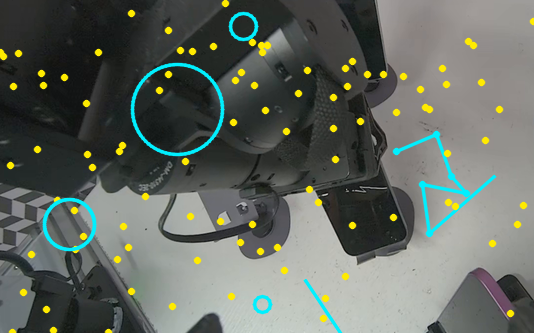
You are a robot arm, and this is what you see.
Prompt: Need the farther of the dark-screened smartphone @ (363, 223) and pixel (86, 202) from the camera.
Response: Pixel (86, 202)

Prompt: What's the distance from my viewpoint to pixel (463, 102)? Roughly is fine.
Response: Approximately 0.38 meters

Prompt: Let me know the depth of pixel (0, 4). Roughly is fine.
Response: Approximately 0.13 meters

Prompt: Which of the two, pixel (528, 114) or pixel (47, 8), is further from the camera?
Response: Pixel (528, 114)

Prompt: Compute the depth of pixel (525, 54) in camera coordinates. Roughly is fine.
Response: Approximately 0.36 meters

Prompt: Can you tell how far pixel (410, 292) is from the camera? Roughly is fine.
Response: Approximately 0.34 meters

